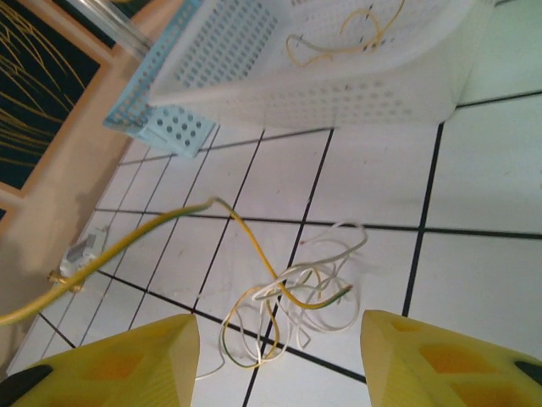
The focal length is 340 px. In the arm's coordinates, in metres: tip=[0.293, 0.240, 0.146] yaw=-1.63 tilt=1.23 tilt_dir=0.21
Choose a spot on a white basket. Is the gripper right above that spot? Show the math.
White basket: at (339, 76)
Spot straight below the gripper: (431, 395)
Error right in the picture ≈ 0.026 m, after correcting for the viewing angle (in raw pixels, the point is left of the landing spot)
Error up in the picture ≈ 0.139 m
Picture right, in the arm's axes = (cos(yaw), sin(yaw)) = (cos(-1.63), sin(-1.63)) = (-0.059, -0.998)
Picture up, in the arm's axes = (-sin(yaw), cos(yaw)) = (0.998, -0.059)
Move = error right * picture right + error up * picture up = 0.026 * (-0.059, -0.998) + 0.139 * (0.998, -0.059) = (0.137, -0.034) m
New position = tip + move = (0.293, 0.240) + (0.137, -0.034) = (0.430, 0.206) m
Distance to move = sqrt(0.137^2 + (-0.034)^2) = 0.141 m
Lined up (within 0.02 m)? 0.141 >= 0.02, so no
